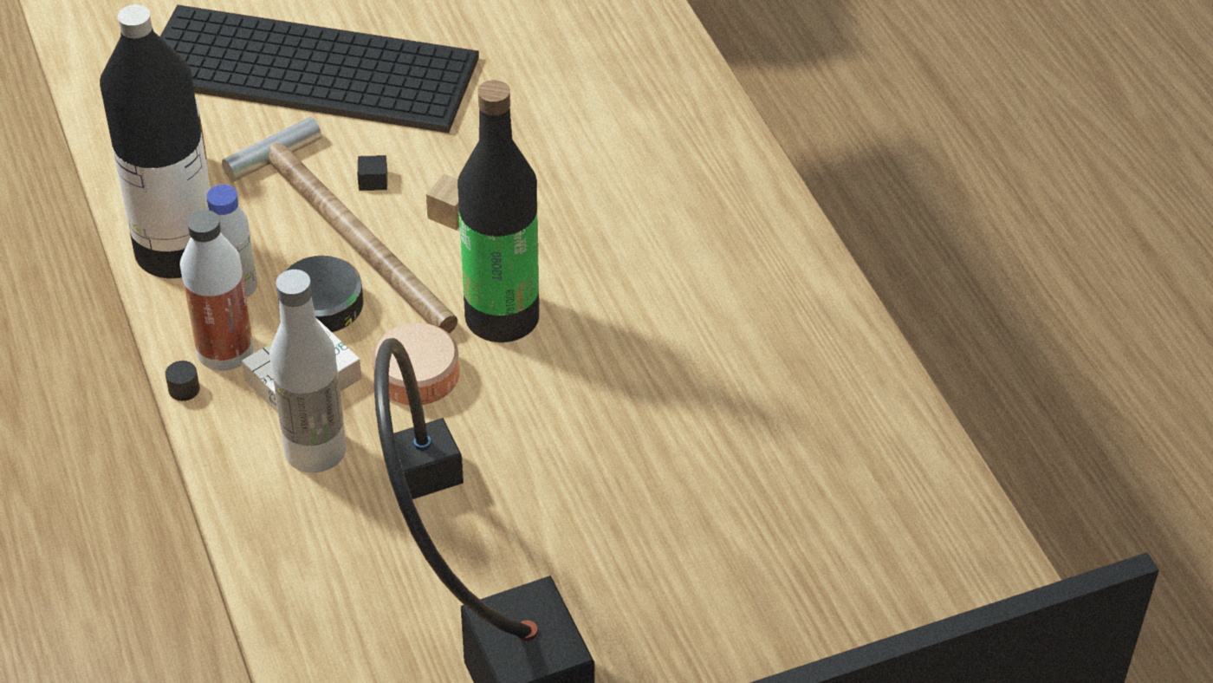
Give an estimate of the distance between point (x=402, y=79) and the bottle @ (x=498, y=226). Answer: 0.42m
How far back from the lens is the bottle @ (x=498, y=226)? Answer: 2.18m
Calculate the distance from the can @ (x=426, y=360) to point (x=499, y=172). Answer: 0.21m
